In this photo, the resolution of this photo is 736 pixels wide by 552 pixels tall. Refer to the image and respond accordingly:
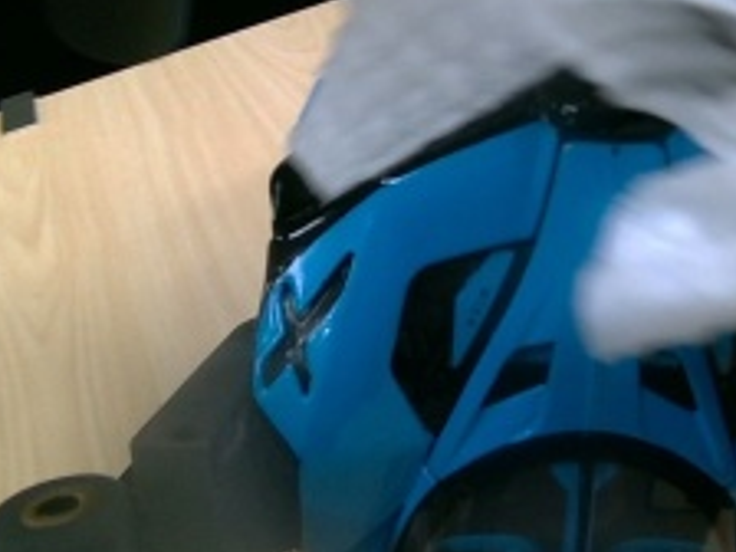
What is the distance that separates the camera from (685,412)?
0.06 meters

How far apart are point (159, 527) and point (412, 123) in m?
0.04

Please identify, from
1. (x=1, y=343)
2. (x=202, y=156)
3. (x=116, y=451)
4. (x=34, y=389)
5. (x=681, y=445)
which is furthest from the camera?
(x=202, y=156)

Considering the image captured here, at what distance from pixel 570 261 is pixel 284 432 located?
1.31 inches

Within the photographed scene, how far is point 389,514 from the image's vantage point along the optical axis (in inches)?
2.75

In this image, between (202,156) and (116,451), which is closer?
(116,451)

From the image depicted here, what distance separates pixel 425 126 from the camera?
0.211 ft

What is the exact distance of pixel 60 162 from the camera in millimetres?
435

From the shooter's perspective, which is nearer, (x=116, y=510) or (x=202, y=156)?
(x=116, y=510)

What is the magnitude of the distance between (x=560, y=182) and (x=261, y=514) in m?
0.04

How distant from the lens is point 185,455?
0.07 metres

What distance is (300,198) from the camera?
74mm

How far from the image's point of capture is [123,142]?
43.5 cm

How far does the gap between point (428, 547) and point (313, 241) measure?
3.2 centimetres

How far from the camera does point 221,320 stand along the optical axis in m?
0.30

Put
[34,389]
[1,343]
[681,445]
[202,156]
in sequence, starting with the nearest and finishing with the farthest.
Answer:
[681,445] → [34,389] → [1,343] → [202,156]

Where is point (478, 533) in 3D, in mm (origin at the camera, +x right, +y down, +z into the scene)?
(11, 25, 67)

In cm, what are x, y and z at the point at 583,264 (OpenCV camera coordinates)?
(1.9, -0.1, 6.1)

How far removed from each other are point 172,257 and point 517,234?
0.30m

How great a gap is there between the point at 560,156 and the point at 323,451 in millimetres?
36

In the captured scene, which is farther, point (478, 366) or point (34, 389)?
point (34, 389)

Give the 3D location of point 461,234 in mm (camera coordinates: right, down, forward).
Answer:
(9, -4, 64)

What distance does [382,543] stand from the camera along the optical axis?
0.07m
